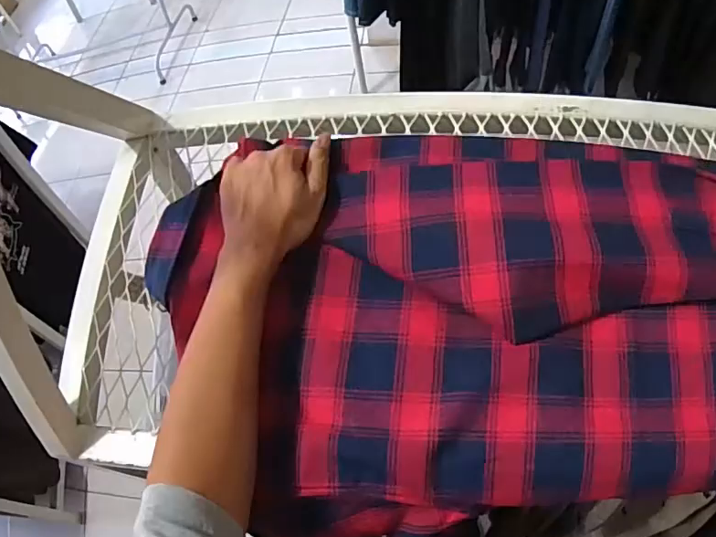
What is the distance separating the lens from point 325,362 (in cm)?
45.4

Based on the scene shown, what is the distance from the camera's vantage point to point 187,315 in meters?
0.485

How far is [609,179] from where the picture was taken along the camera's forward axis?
472 mm

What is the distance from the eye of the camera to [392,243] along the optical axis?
1.550 ft

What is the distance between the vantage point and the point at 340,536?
429 millimetres

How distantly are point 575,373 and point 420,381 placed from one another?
12.5cm

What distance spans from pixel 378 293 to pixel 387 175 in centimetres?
10.9

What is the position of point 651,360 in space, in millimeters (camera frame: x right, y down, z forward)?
(240, 76, 414)

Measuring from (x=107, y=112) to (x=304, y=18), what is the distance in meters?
2.084

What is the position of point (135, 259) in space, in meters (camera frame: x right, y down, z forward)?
(-0.240, -0.013, 0.564)

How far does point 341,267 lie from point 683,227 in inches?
12.09

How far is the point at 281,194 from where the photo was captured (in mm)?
475

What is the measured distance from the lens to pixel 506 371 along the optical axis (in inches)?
16.77

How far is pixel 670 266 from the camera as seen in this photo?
41.3cm

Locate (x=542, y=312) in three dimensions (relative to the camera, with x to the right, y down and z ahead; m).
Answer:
(0.147, 0.035, 0.433)

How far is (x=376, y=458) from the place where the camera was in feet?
1.443

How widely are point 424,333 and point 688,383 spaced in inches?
8.87

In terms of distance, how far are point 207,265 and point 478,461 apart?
0.972ft
